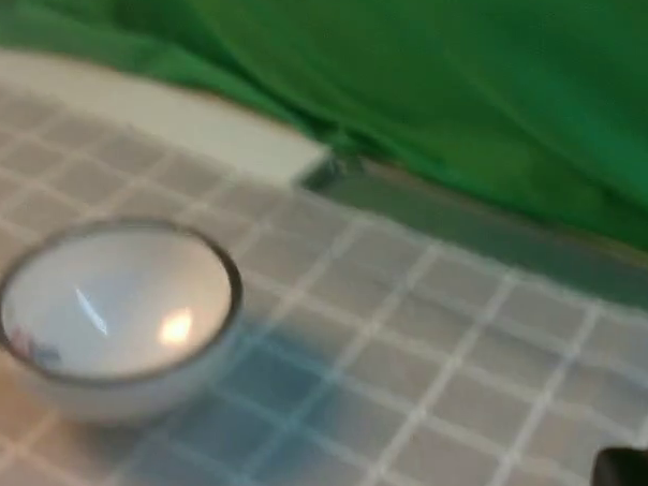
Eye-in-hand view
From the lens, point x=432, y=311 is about 519 mm away.
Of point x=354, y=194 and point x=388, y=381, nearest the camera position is point x=388, y=381.
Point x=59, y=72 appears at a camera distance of 732 mm.
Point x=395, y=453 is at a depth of 442 mm.
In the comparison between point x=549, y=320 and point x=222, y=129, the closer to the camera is point x=549, y=320.
